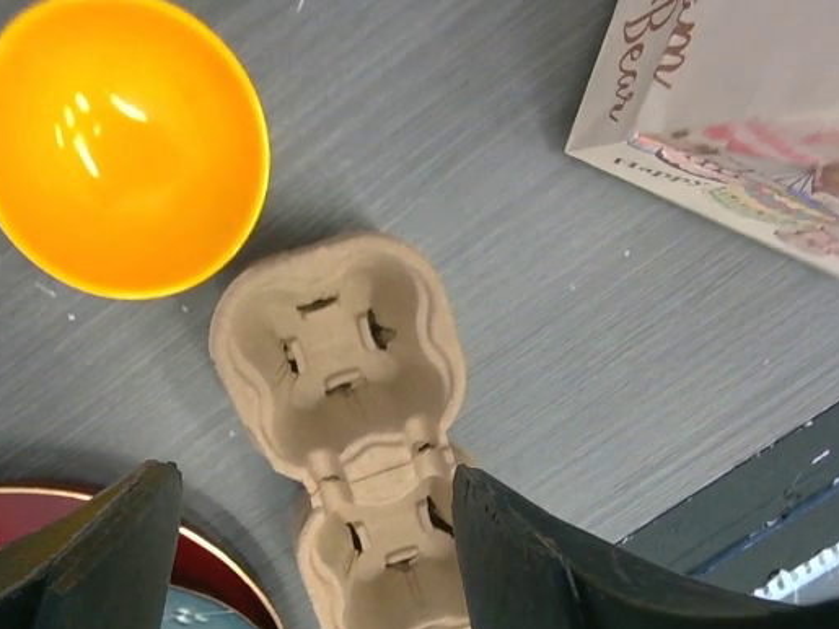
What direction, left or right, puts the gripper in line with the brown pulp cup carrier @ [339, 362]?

Right.

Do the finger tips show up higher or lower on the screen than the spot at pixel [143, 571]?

Higher.

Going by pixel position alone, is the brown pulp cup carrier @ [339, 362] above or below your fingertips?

Above.

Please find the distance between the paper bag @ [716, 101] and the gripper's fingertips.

~216mm.

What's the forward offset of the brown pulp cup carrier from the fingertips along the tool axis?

~139mm.

